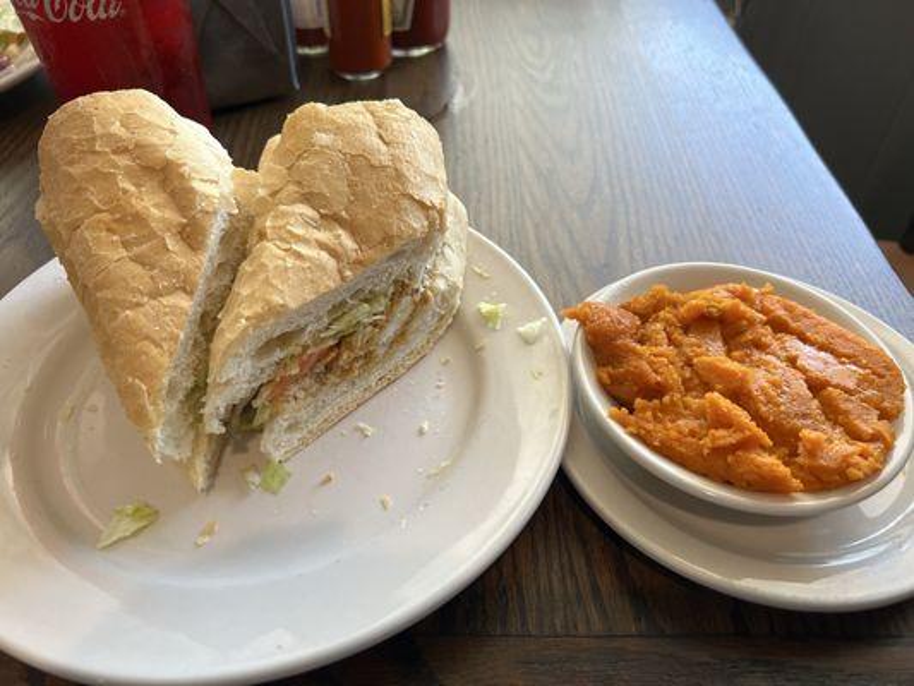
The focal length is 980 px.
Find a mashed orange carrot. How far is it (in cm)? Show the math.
Location: (746, 386)
Edges: (565, 314), (894, 434)
Apparent size = √((894 − 565)² + (434 − 314)²) = 350 px
Real size ≈ 11.9 cm
Depth = focal length × real size ÷ apparent size = 980 × 11.9 ÷ 350 = 33.3 cm
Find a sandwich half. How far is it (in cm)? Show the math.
Location: (146, 256)
Edges: (115, 91), (198, 489)
Apparent size = √((198 − 115)² + (489 − 91)²) = 407 px
Real size ≈ 14.9 cm
Depth = focal length × real size ÷ apparent size = 980 × 14.9 ÷ 407 = 35.9 cm
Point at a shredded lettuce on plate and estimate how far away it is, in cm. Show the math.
Location: (127, 523)
Edges: (96, 544), (155, 508)
Apparent size = √((155 − 96)² + (544 − 508)²) = 69 px
Real size ≈ 2.4 cm
Depth = focal length × real size ÷ apparent size = 980 × 2.4 ÷ 69 = 34.1 cm
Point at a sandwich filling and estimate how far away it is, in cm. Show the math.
Location: (338, 347)
Edges: (237, 424), (422, 283)
Apparent size = √((422 − 237)² + (424 − 283)²) = 233 px
Real size ≈ 9.2 cm
Depth = focal length × real size ÷ apparent size = 980 × 9.2 ÷ 233 = 38.7 cm
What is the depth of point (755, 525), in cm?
33.2
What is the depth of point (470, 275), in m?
0.421
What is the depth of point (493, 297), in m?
0.410
